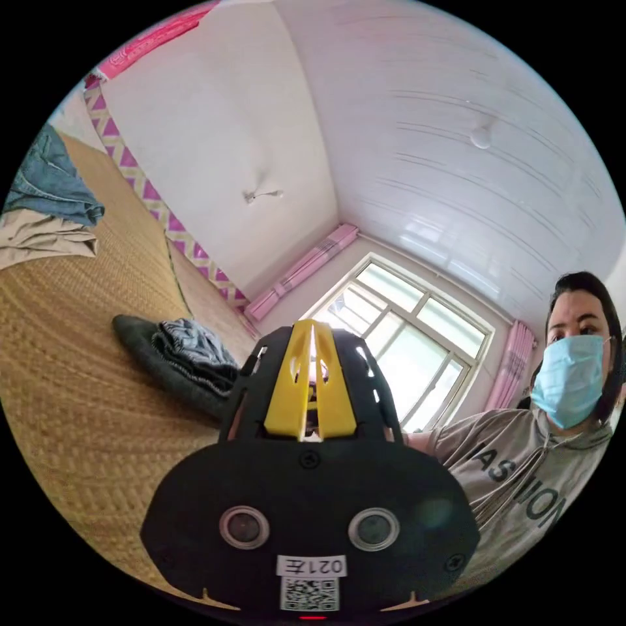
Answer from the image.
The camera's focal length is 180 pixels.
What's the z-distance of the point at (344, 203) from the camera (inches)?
About 105.3in
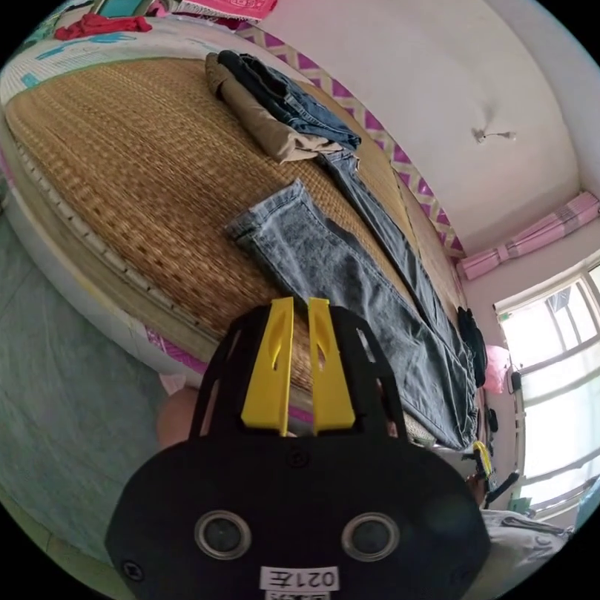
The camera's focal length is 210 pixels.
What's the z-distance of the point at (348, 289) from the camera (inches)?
About 11.5in
